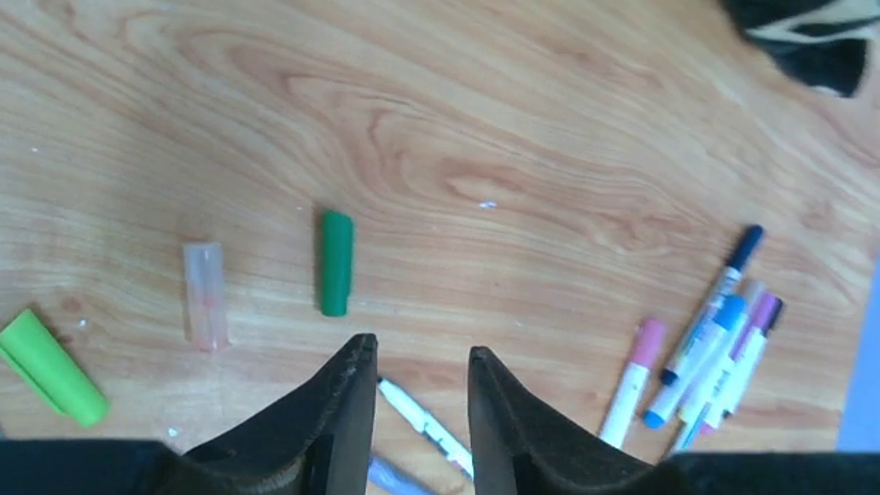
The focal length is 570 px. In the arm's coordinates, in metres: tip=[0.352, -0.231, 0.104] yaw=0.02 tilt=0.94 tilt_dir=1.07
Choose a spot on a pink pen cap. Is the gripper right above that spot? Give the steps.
Pink pen cap: at (201, 256)
Where the gripper would land: (288, 309)
Offset right in the picture: about -0.036 m
Offset up in the picture: about 0.022 m
Picture right, in the arm's axes = (cos(yaw), sin(yaw)) = (cos(0.02), sin(0.02)) = (1.000, 0.020)
Picture up, in the arm's axes = (-sin(yaw), cos(yaw)) = (-0.020, 1.000)
Move = offset right * picture right + offset up * picture up = -0.036 * (1.000, 0.020) + 0.022 * (-0.020, 1.000) = (-0.036, 0.021) m
Goal = tip + move = (0.352, -0.231) + (-0.036, 0.021) = (0.316, -0.210) m
Distance to move = sqrt((-0.036)^2 + 0.021^2) = 0.042 m
Lined up (within 0.02 m)? 0.042 >= 0.02, so no
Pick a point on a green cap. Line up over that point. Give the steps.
Green cap: at (26, 345)
Where the gripper would land: (288, 309)
Offset right in the picture: about -0.087 m
Offset up in the picture: about -0.004 m
Picture right, in the arm's axes = (cos(yaw), sin(yaw)) = (cos(0.02), sin(0.02)) = (1.000, 0.020)
Picture up, in the arm's axes = (-sin(yaw), cos(yaw)) = (-0.020, 1.000)
Move = offset right * picture right + offset up * picture up = -0.087 * (1.000, 0.020) + (-0.004) * (-0.020, 1.000) = (-0.087, -0.006) m
Goal = tip + move = (0.352, -0.231) + (-0.087, -0.006) = (0.265, -0.237) m
Distance to move = sqrt((-0.087)^2 + (-0.006)^2) = 0.087 m
Lined up to begin with (within 0.02 m)? 0.087 >= 0.02, so no
